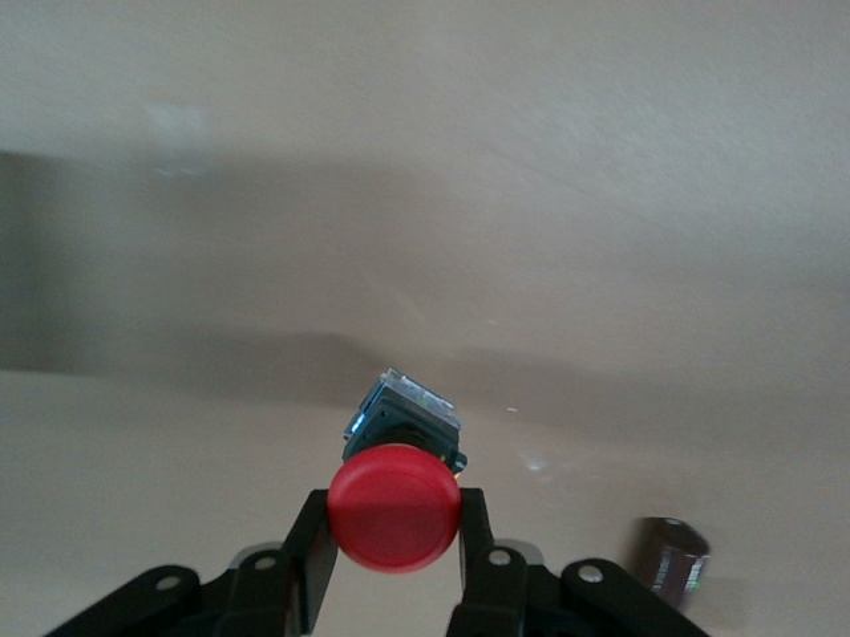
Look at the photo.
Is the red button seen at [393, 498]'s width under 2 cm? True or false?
false

